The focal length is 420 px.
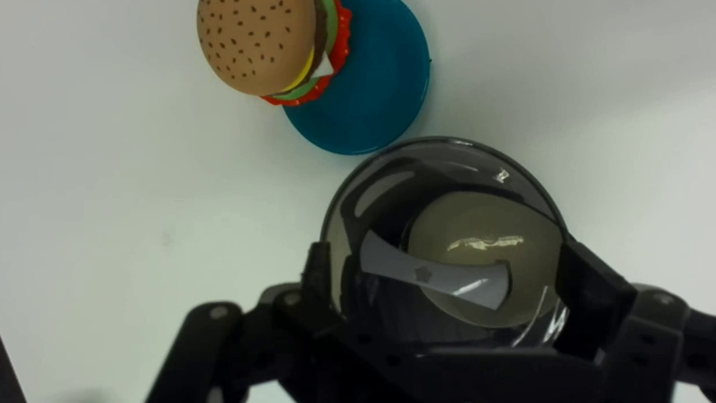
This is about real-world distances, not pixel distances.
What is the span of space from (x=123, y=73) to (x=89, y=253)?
0.159 metres

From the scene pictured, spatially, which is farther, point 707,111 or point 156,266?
point 156,266

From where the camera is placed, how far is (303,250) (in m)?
0.297

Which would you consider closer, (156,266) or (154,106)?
(154,106)

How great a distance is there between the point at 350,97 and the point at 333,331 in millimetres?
188

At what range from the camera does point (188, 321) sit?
0.347ft

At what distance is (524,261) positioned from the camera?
0.174 meters

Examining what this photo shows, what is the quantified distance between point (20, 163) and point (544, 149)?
16.25 inches

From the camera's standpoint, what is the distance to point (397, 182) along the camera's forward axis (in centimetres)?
18.8

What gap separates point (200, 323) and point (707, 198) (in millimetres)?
249

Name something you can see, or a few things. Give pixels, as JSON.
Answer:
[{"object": "smoky see-through lid", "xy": [451, 224]}]

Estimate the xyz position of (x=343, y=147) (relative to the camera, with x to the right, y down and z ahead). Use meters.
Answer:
(-0.009, -0.033, 0.261)

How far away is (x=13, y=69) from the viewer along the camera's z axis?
0.341m

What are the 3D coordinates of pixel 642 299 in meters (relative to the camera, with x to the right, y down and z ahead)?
(0.078, 0.027, 0.115)

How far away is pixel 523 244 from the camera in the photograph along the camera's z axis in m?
0.173

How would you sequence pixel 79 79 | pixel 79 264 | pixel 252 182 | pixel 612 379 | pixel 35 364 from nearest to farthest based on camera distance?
pixel 612 379 < pixel 252 182 < pixel 79 79 < pixel 79 264 < pixel 35 364

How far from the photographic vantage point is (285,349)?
115 millimetres

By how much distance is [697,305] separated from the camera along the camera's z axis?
23.0cm
